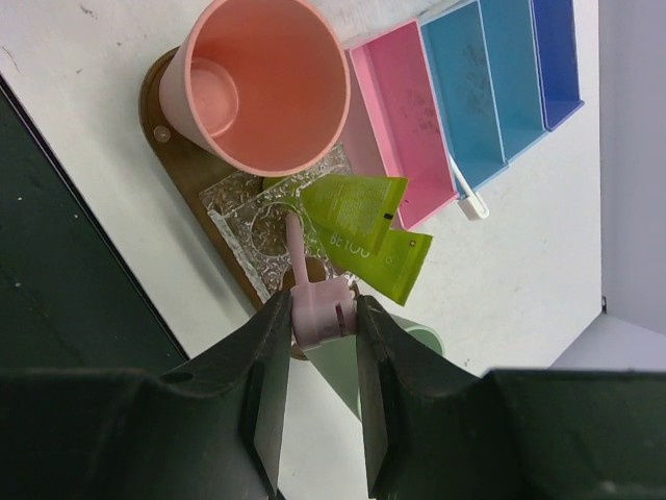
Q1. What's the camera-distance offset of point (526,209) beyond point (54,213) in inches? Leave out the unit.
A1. 12.3

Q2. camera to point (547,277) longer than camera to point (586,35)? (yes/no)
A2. Yes

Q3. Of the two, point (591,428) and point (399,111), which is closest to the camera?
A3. point (591,428)

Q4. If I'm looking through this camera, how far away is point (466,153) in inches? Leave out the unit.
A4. 18.5

